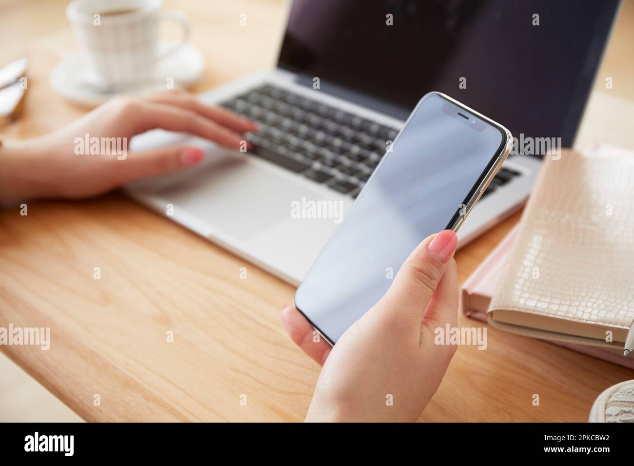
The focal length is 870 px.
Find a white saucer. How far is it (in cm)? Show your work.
Pixel: (96, 94)
Edges: (52, 86), (203, 64)
Size in pixels = √((203 - 52)² + (86 - 64)²) = 153 px
Real size ≈ 14.3 cm
Depth = focal length · real size / size in pixels = 870 · 14.3 / 153 = 81.3 cm
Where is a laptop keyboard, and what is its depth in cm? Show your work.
Pixel: (319, 137)
Edges: (222, 105), (491, 191)
Size in pixels = √((491 - 222)² + (191 - 105)²) = 282 px
Real size ≈ 22.5 cm
Depth = focal length · real size / size in pixels = 870 · 22.5 / 282 = 69.4 cm
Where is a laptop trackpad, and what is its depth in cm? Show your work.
Pixel: (231, 194)
Edges: (152, 187), (305, 194)
Size in pixels = √((305 - 152)² + (194 - 187)²) = 153 px
Real size ≈ 11.2 cm
Depth = focal length · real size / size in pixels = 870 · 11.2 / 153 = 63.7 cm
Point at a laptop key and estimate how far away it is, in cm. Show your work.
Pixel: (279, 159)
Edges: (253, 148), (305, 168)
Size in pixels = √((305 - 253)² + (168 - 148)²) = 56 px
Real size ≈ 4.3 cm
Depth = focal length · real size / size in pixels = 870 · 4.3 / 56 = 66.8 cm
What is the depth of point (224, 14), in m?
0.98
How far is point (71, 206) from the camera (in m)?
0.64
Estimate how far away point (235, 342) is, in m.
0.54
